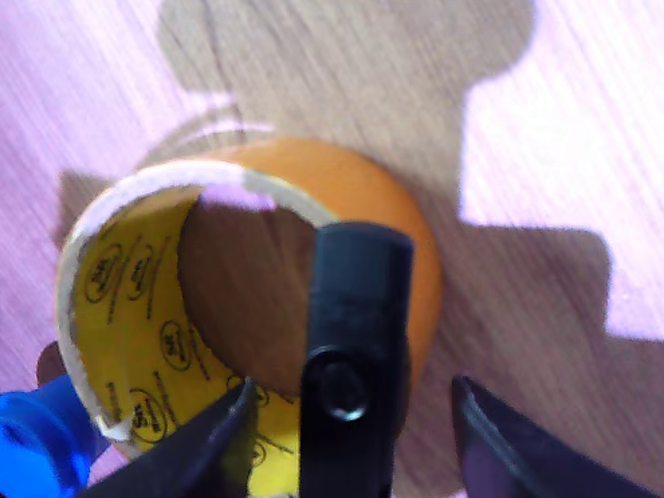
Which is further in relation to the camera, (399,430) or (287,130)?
(287,130)

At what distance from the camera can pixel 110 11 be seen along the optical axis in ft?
0.566

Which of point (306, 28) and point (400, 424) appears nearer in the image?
point (400, 424)

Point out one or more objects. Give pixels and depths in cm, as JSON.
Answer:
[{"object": "USB drive", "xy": [353, 385], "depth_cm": 11.3}]

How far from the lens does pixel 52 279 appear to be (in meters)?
0.205

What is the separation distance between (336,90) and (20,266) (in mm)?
126

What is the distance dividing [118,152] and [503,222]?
0.373 feet

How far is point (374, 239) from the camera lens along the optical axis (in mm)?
106

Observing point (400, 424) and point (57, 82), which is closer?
point (400, 424)

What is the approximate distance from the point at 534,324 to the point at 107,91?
0.451ft

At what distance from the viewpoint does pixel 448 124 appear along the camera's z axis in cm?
15.4

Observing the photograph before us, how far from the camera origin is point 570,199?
0.491 feet

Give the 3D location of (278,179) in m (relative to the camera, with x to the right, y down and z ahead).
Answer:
(-0.010, -0.014, 0.118)

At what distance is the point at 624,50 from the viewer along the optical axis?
0.138 m

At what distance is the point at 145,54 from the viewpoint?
0.568 feet

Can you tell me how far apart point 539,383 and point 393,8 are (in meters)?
0.105

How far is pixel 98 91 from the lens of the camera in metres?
0.181

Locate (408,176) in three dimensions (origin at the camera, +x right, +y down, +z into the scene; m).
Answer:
(0.020, -0.019, 0.160)
